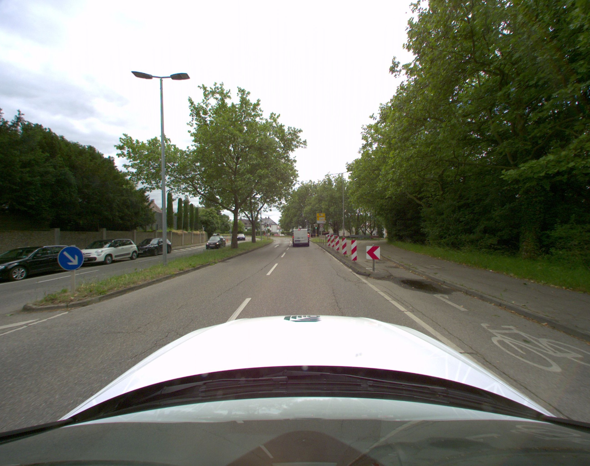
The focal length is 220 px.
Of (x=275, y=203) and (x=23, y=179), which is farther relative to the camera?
(x=275, y=203)

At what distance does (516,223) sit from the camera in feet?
32.3

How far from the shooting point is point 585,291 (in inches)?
194

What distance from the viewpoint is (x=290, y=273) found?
8.37m

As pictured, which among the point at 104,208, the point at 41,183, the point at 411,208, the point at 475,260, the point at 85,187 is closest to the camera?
the point at 475,260

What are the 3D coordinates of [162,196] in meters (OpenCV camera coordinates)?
(-5.84, -1.46, 9.41)

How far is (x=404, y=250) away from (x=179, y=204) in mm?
36248

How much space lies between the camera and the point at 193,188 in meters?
20.6

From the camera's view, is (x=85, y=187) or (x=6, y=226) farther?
(x=85, y=187)

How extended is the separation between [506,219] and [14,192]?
25.8 metres

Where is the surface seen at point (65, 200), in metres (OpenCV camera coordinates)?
(-15.31, -2.02, 14.45)

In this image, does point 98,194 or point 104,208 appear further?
point 104,208

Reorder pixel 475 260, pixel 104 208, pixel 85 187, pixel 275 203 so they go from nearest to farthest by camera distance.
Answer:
pixel 475 260 < pixel 85 187 < pixel 104 208 < pixel 275 203

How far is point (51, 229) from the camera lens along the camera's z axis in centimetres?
1471

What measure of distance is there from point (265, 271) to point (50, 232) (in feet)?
51.8

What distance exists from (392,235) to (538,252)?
14.6 meters

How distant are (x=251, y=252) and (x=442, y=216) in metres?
14.6

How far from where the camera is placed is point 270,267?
32.5ft

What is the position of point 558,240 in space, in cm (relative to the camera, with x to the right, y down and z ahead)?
(829, 28, 705)

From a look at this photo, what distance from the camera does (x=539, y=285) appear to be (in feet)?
18.2

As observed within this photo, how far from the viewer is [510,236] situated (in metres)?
10.1

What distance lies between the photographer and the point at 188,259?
36.3ft

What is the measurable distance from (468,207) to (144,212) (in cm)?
2904
